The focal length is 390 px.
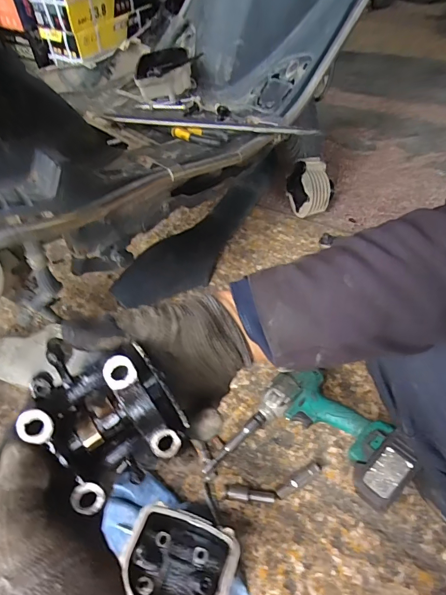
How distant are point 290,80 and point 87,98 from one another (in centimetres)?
41.2

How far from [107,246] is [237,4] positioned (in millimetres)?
510

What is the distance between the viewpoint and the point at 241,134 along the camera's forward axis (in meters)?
0.70

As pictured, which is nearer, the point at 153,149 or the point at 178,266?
the point at 153,149

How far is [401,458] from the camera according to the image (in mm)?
541

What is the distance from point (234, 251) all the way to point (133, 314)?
2.401 ft

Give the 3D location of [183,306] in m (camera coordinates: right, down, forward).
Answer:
(-0.029, 0.006, 0.284)

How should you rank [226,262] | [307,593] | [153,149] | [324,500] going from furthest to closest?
[226,262]
[153,149]
[324,500]
[307,593]

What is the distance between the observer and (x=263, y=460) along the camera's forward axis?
627mm

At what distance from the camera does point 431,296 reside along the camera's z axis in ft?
0.91

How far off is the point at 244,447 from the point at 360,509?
19.4 centimetres

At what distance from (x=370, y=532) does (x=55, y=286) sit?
1.890 ft

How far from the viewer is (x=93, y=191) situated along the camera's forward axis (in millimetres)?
485

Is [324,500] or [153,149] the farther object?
[153,149]

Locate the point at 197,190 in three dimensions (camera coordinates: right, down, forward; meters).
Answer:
(-0.045, -0.187, 0.696)

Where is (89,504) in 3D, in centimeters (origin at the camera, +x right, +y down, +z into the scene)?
(-7.8, 12.1, 22.3)

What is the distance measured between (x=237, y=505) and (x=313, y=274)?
1.424 ft

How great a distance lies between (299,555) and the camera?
0.54 metres

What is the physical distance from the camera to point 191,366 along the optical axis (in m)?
0.28

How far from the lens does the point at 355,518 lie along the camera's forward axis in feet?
1.85

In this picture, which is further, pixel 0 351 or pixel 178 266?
pixel 178 266

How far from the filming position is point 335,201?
3.637 feet

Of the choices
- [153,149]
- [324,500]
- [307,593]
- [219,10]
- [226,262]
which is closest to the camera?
[307,593]
